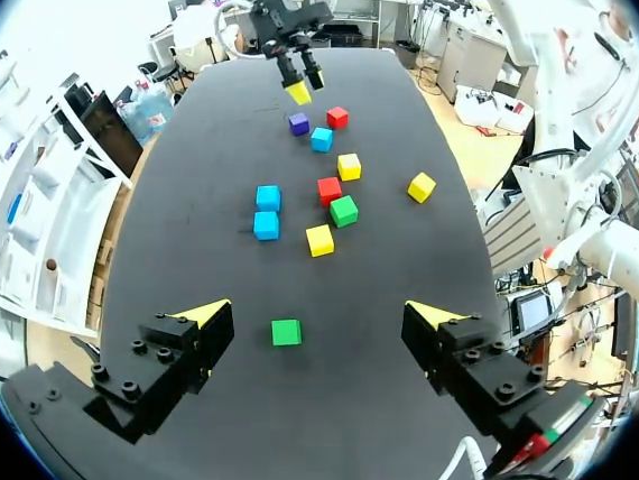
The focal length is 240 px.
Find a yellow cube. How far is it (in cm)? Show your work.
Pixel: (320, 238)
Edges: (316, 226), (324, 253)
Apparent size = √((324 − 316)² + (253 − 226)²) = 28 px
True size ≈ 3.8 cm
Distance = focal length × true size / apparent size = 240 × 3.8 / 28 = 32.6 cm
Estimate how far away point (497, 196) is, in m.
0.840
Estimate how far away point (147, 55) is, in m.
1.672
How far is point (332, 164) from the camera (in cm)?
40.6
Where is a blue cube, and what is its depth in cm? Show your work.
Pixel: (265, 219)
Edges: (266, 212), (266, 240)
Apparent size = 240 − 212 = 28 px
True size ≈ 4.0 cm
Distance = focal length × true size / apparent size = 240 × 4.0 / 28 = 34.3 cm
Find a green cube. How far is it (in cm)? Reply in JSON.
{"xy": [344, 212], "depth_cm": 32.6}
